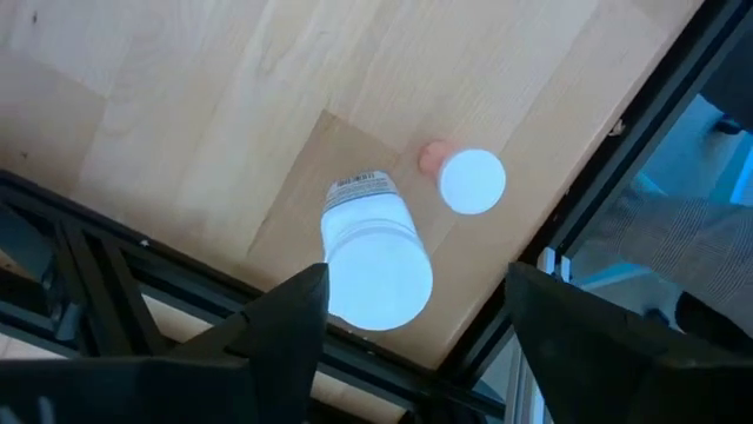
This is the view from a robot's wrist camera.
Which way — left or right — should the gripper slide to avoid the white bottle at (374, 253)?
right

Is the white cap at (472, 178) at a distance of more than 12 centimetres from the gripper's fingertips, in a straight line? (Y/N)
N

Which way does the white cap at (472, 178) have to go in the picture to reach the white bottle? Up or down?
down

